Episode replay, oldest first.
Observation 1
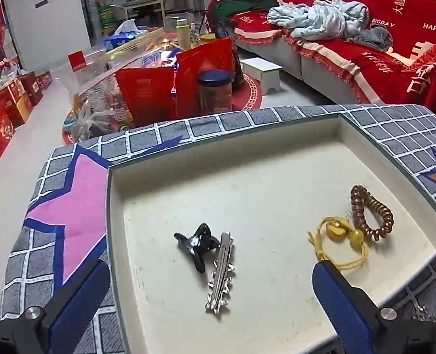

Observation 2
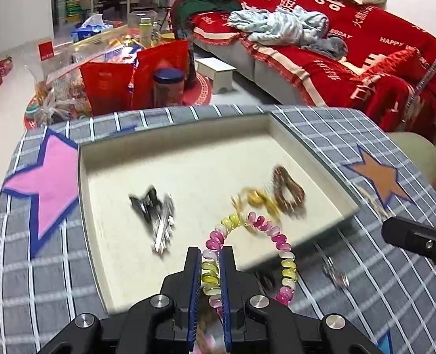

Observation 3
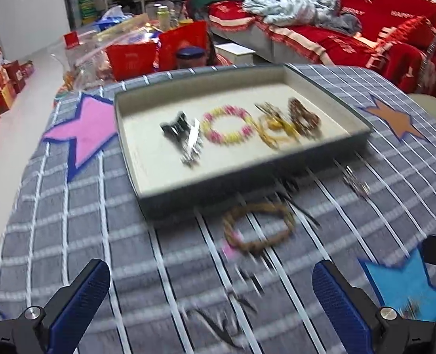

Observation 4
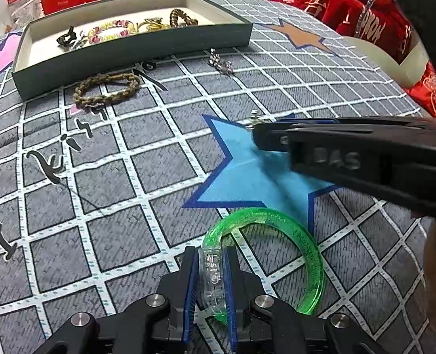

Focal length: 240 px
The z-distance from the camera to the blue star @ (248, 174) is 17.3 centimeters.
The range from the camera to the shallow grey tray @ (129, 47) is 21.7 centimeters.
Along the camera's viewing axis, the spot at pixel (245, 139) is 19.3 centimeters out.
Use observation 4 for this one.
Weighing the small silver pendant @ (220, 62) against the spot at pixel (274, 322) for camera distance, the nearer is the spot at pixel (274, 322).
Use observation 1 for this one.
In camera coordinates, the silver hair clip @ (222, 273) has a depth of 17.5 centimeters.
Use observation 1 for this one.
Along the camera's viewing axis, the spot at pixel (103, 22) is 438.7 centimeters out.
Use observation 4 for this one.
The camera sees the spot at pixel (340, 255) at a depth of 14.7 centimeters.
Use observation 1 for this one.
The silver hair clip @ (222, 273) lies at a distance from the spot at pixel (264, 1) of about 298.3 centimeters.
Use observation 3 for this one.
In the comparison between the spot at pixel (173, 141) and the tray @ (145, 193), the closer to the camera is the tray @ (145, 193).
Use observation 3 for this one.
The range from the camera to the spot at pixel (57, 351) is 4.8 centimeters.
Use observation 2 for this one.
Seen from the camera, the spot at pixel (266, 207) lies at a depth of 27.2 centimeters.
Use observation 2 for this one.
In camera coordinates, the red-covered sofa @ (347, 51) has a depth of 134.7 centimeters.
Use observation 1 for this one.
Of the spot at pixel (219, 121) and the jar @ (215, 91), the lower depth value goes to the spot at pixel (219, 121).
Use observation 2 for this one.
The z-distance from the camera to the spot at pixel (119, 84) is 60.4 centimeters.
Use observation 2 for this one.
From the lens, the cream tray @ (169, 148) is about 32.5 centimeters away.
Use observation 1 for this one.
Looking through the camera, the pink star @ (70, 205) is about 24.0 centimeters away.
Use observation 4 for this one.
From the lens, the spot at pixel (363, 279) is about 13.9 centimeters away.
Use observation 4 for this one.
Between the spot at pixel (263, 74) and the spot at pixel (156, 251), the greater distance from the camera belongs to the spot at pixel (263, 74).
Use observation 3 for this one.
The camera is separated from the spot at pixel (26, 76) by 216.1 centimeters.
